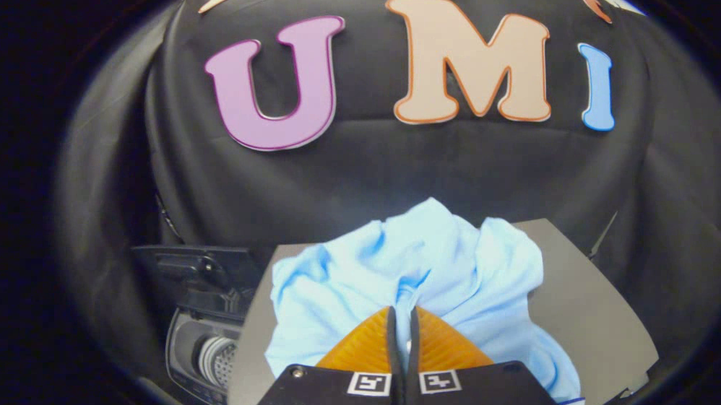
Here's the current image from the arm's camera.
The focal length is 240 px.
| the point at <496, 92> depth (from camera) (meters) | 0.338 |
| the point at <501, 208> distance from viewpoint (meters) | 0.489 |
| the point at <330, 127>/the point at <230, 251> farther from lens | point at <330, 127> |
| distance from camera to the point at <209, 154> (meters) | 0.467 |
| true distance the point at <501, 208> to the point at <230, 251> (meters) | 0.563 |
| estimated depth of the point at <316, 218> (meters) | 0.544 |
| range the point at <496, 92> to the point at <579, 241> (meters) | 0.664 |
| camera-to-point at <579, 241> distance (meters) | 0.541 |
